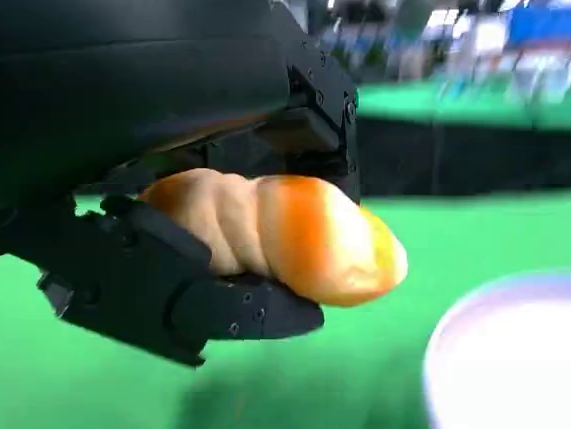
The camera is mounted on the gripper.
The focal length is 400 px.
the point at column 463, row 279 vs the point at column 315, row 353, which is further away
(A) the point at column 315, row 353
(B) the point at column 463, row 279
Answer: B
Tell me how far into the scene the point at column 437, row 119 sits, measured from the camera.
(A) 155.1 cm
(B) 654.1 cm
(C) 318.5 cm
(D) 75.5 cm
Answer: D
From where the camera sits, does the point at column 556, row 51 lie nearer than the point at column 391, row 216?
(A) No
(B) Yes
Answer: A
Distance of the point at column 272, row 396 from the lens?
(A) 8.9 cm
(B) 42.3 cm
(C) 19.4 cm
(D) 4.1 cm
Answer: C
is the point at column 453, row 337 closer than 31 cm to the camera
(A) Yes
(B) No
Answer: A
